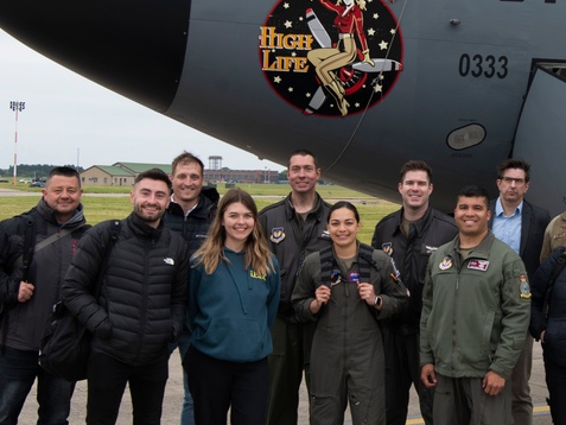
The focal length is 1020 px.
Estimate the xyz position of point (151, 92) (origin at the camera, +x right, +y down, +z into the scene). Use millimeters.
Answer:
(-889, -822, 7063)

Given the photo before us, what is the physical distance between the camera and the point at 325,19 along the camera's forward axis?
683 centimetres

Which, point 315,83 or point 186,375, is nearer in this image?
point 186,375

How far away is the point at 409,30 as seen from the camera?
6898mm

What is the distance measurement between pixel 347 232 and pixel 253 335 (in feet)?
2.50

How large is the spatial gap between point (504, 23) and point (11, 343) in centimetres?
384

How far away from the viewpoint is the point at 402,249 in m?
5.87

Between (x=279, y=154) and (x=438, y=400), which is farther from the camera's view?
(x=279, y=154)

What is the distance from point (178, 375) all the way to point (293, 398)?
169 inches

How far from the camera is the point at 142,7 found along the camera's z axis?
6698 mm

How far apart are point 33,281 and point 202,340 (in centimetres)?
108

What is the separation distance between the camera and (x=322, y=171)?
7699mm

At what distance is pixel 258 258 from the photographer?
5.34 meters

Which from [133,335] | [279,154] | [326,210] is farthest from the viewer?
[279,154]

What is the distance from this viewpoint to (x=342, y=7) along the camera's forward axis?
6821 mm

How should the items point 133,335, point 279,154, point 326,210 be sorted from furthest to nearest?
point 279,154, point 326,210, point 133,335

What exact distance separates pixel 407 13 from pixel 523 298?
250 cm

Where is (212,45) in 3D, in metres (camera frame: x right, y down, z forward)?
(-0.46, -1.10, 6.80)

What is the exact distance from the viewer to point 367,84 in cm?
695

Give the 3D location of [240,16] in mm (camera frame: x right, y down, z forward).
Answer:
(-280, -1299, 6773)

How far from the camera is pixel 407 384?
19.6 feet

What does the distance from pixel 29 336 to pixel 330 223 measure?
1.73 meters
